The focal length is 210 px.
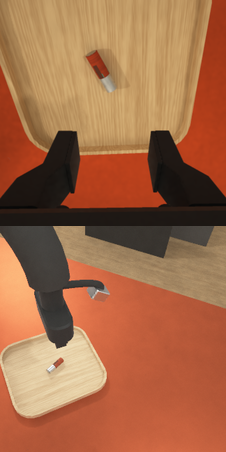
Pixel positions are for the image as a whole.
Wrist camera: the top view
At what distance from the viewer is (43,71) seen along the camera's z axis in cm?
25.7

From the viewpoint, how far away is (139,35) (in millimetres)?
231

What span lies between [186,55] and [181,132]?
0.353 feet

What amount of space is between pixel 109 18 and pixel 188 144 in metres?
0.212

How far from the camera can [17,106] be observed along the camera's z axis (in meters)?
0.271

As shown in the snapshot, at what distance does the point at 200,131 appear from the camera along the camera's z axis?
12.11 inches

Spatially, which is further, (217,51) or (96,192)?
(96,192)

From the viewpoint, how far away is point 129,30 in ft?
0.750

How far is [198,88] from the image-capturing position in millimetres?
269

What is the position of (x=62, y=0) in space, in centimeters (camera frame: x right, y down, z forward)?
(-5.0, -11.2, 21.4)

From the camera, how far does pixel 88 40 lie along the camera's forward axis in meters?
0.236

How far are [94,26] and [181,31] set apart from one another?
9.4 cm

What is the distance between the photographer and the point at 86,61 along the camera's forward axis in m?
0.249

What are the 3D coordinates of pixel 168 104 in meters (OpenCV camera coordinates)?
(0.073, -0.011, 0.279)

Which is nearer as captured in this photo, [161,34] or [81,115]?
[161,34]

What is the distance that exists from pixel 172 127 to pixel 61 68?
170 millimetres

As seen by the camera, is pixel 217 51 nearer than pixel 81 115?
Yes
